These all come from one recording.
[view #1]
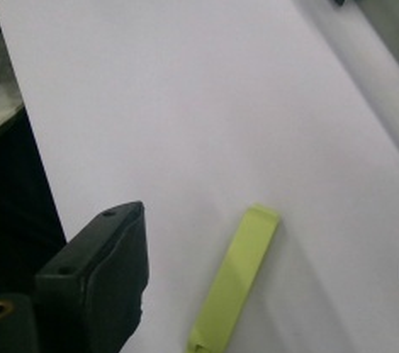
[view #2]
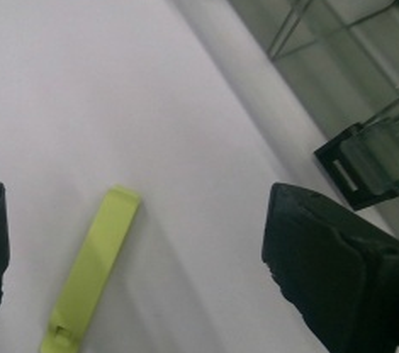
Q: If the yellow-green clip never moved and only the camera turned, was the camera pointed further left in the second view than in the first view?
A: no
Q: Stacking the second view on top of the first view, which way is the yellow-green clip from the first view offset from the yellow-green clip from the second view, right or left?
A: right
